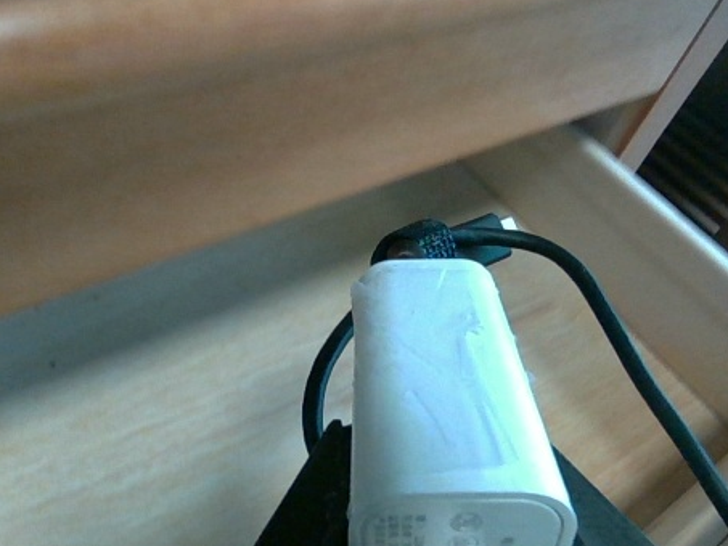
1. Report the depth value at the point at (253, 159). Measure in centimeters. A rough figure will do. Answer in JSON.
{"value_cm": 19}
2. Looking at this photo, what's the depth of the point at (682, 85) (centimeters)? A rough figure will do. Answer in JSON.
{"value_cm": 33}
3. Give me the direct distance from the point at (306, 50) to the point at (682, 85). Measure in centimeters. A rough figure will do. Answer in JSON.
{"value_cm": 25}
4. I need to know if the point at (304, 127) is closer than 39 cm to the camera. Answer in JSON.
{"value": true}
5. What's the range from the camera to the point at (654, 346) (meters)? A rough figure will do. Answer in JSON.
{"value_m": 0.35}
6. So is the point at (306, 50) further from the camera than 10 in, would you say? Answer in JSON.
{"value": false}
